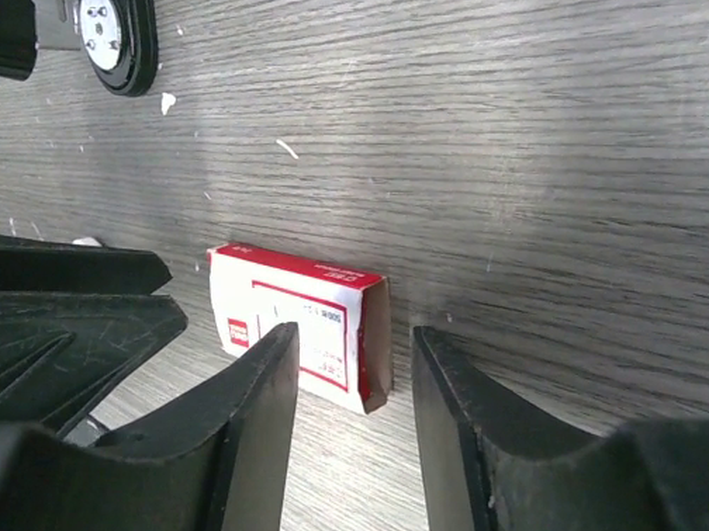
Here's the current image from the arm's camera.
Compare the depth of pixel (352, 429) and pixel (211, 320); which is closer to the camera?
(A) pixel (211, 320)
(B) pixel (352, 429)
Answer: (B) pixel (352, 429)
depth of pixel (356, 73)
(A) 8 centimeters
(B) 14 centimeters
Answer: (B) 14 centimeters
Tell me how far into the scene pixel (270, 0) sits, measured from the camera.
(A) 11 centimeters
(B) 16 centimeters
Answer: (B) 16 centimeters
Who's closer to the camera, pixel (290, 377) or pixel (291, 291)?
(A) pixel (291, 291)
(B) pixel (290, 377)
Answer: (B) pixel (290, 377)
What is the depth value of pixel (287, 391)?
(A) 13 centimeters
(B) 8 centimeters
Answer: (A) 13 centimeters
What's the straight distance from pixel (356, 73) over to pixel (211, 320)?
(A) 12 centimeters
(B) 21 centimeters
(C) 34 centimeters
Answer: (A) 12 centimeters
